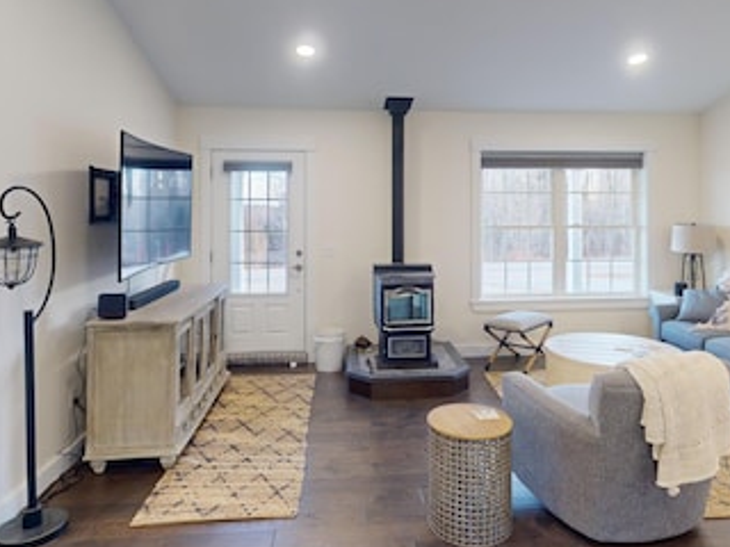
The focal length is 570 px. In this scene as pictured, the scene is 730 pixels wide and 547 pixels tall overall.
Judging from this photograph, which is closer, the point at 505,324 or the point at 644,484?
the point at 644,484

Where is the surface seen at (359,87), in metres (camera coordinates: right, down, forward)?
(-0.03, -1.67, 5.01)

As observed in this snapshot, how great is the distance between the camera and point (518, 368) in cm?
529

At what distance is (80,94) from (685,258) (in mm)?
5609

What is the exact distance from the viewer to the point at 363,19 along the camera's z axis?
3.98m

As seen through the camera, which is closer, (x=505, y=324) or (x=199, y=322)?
(x=199, y=322)

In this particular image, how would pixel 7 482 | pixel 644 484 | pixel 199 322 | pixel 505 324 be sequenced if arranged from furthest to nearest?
pixel 505 324 → pixel 199 322 → pixel 7 482 → pixel 644 484

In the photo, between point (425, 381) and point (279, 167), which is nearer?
point (425, 381)

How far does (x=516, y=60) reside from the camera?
14.9ft

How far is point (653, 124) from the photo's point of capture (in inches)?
223

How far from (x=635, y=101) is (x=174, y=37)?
4203 mm

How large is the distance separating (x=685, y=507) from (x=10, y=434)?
3101mm

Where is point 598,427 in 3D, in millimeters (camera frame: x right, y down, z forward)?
(978, 635, 2343)

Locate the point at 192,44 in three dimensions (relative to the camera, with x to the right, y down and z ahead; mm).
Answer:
(-1297, -1755, 4321)

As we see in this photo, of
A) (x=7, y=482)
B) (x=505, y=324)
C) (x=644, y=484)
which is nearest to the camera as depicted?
(x=644, y=484)

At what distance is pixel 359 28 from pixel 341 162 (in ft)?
5.31

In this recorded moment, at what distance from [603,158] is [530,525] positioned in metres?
4.26

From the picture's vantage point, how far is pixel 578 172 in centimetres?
580

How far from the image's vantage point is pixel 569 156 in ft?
18.7

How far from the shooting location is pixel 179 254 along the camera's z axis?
4.35m

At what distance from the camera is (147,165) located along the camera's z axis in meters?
3.71

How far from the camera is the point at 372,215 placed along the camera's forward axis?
559 centimetres

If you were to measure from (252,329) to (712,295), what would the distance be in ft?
13.9
